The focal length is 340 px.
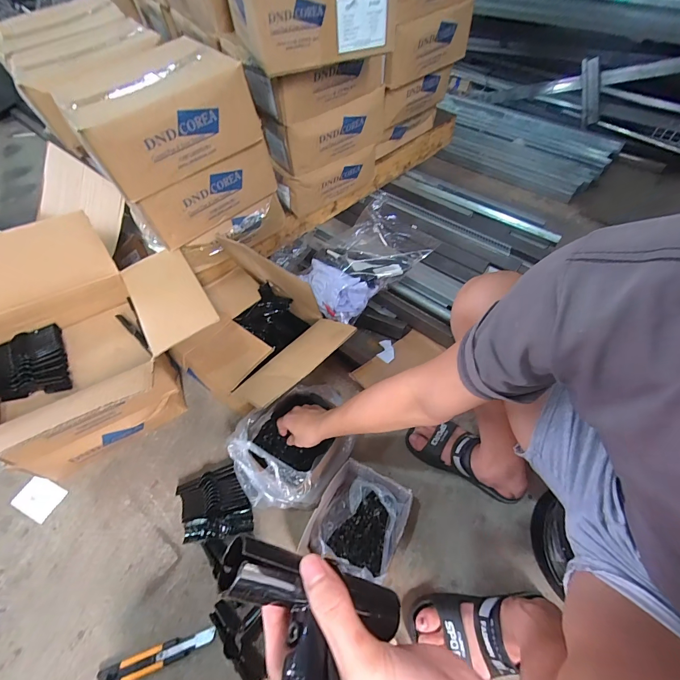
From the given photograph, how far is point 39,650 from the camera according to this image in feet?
1.93

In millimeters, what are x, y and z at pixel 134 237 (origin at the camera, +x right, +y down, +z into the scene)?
(-640, -318, 1063)

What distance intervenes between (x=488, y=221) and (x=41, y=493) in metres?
1.41

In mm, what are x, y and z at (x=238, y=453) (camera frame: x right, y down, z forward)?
(-199, 222, 668)

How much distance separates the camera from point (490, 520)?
2.264 ft

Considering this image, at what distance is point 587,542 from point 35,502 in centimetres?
102.0

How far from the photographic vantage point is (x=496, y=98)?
67.58 inches

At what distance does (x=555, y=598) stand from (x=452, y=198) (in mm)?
1125

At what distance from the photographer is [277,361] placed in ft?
2.36

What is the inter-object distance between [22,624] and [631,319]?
1001 millimetres

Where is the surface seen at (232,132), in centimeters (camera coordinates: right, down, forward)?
(-21.2, -40.8, 67.0)

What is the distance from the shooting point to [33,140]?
4.954 ft

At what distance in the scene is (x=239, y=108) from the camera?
649 millimetres

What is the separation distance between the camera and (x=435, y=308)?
946 millimetres

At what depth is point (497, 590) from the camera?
0.62m

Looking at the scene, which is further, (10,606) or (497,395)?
(10,606)

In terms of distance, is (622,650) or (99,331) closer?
(622,650)

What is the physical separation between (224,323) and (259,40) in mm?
571

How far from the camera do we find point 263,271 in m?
0.83

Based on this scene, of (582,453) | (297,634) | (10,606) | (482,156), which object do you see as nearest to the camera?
(297,634)

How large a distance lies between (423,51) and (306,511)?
3.914 feet

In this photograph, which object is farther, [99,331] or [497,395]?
[99,331]

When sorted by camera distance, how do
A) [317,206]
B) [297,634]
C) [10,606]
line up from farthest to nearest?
[317,206], [10,606], [297,634]
